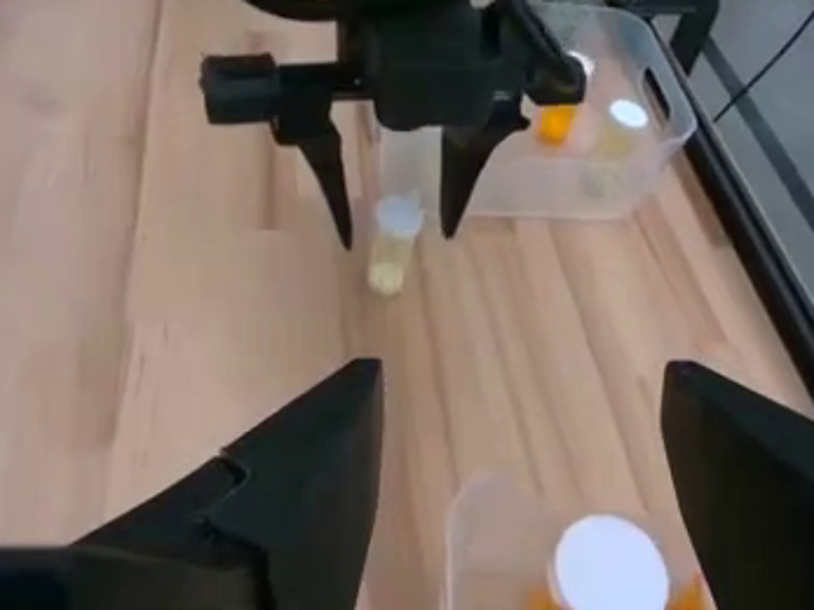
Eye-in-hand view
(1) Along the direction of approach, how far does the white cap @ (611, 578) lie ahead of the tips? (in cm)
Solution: Looking down the gripper's axis, the fingertips are behind the white cap @ (611, 578) by 12.7 cm.
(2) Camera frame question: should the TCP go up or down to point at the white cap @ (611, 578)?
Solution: To aim directly at the white cap @ (611, 578), the end effector must shift, in its own camera frame, down.
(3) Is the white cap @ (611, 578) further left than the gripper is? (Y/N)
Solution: N
